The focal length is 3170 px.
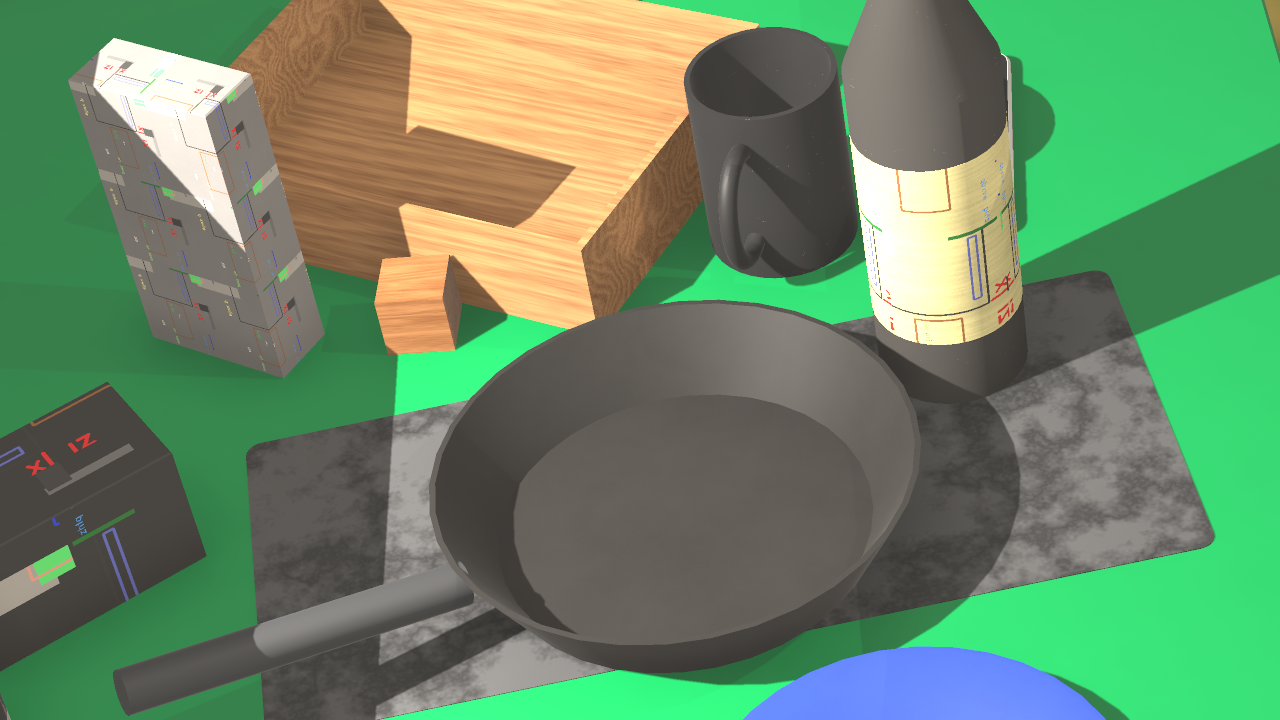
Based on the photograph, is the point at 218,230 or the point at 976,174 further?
the point at 218,230

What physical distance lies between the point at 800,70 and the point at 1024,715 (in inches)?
16.61

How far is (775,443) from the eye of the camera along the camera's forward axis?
159.0cm

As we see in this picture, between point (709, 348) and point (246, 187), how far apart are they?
25.0 cm

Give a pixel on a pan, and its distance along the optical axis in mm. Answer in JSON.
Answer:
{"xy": [634, 499], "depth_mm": 1575}

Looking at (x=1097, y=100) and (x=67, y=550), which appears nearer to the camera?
(x=67, y=550)

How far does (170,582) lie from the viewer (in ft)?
5.21

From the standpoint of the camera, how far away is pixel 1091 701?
4.717ft

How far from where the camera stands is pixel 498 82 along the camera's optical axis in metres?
1.86

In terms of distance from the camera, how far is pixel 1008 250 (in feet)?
5.10

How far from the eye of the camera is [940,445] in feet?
5.17

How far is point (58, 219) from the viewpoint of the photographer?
5.996ft

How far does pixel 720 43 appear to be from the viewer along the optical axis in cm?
167.8

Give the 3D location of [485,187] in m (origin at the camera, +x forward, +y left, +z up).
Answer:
(1.785, 0.087, 0.097)

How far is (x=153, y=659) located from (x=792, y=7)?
0.63 m

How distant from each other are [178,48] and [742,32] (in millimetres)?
425

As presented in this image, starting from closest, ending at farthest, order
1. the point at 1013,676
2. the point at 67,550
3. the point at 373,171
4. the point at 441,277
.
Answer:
the point at 1013,676
the point at 67,550
the point at 441,277
the point at 373,171

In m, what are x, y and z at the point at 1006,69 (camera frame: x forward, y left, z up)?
(1.786, -0.207, 0.164)

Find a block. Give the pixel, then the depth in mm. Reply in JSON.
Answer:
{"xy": [418, 304], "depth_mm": 1668}
